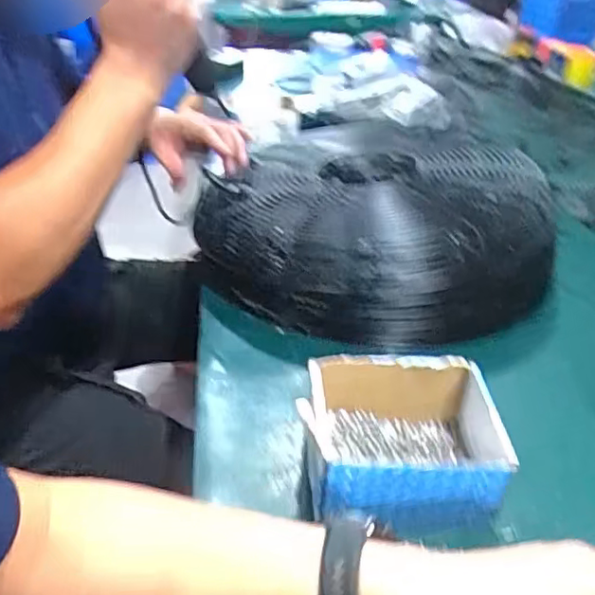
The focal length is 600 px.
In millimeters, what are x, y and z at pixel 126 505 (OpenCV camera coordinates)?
(-97, 118, 338)

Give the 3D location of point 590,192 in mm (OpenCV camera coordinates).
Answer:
(387, -138, 789)

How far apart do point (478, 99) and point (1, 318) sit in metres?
0.902

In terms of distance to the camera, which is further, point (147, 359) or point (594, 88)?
point (594, 88)

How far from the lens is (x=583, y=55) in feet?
4.400

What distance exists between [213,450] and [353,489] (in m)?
0.137

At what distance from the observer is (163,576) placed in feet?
1.041

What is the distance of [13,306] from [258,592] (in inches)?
13.96

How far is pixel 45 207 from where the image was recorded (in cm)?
51.9

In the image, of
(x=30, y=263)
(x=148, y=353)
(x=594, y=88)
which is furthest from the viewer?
(x=594, y=88)

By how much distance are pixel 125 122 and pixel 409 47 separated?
118.0 cm

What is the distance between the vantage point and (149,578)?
31.7 cm

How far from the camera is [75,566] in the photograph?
317 mm

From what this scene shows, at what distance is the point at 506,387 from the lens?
564 millimetres

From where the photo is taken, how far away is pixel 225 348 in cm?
59.3

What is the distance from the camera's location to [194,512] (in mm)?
337

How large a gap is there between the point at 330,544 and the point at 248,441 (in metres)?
0.189

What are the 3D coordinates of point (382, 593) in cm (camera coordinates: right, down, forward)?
(4.1, 14.4, 29.1)

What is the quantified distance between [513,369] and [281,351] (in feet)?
0.739

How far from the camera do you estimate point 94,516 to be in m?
0.328

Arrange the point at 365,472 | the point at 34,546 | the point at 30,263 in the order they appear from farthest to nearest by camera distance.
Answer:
the point at 30,263
the point at 365,472
the point at 34,546

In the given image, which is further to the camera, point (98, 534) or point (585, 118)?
point (585, 118)

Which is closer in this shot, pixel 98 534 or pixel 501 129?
pixel 98 534
